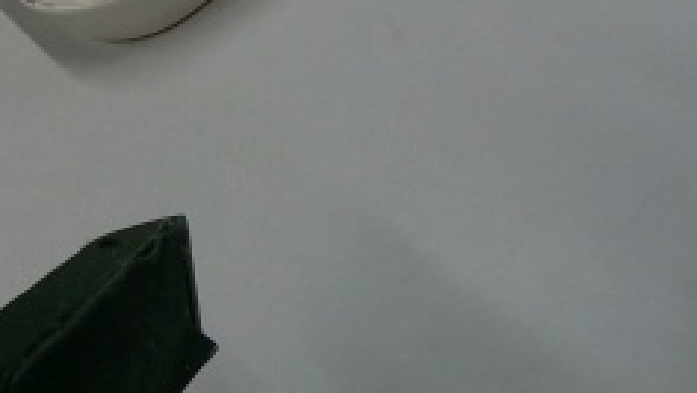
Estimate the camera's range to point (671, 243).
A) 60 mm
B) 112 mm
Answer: B) 112 mm
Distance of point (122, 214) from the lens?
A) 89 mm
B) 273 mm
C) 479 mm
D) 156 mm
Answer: D) 156 mm
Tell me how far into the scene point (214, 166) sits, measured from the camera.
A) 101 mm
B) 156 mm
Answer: B) 156 mm
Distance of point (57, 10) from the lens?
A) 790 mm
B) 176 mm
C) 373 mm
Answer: B) 176 mm
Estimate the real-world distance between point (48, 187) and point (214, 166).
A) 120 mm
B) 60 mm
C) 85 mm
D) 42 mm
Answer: D) 42 mm
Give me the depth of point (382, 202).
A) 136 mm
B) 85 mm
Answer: A) 136 mm
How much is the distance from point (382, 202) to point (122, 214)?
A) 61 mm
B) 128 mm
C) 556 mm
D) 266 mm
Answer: A) 61 mm
